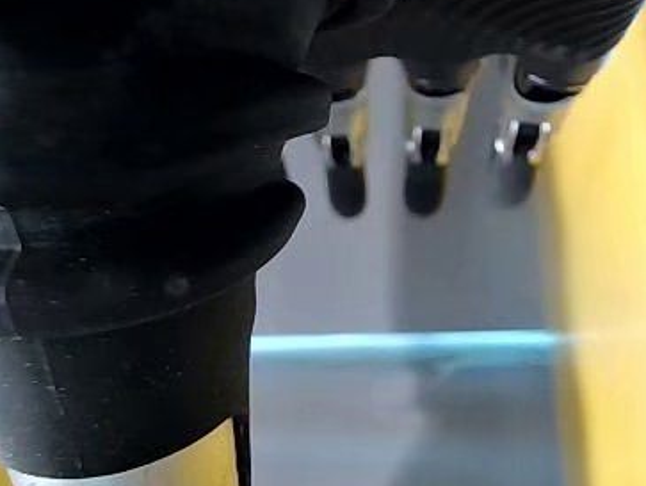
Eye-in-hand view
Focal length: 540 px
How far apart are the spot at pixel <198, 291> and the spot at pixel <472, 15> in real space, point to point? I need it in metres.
Roughly 0.061 metres

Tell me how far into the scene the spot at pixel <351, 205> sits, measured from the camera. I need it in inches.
Roughly 7.5 inches

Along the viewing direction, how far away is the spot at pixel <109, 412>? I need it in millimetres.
Roughly 70 millimetres

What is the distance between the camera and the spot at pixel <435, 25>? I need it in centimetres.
Roughly 8.9 centimetres

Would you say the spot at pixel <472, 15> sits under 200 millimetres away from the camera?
Yep

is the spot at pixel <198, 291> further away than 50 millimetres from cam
Yep

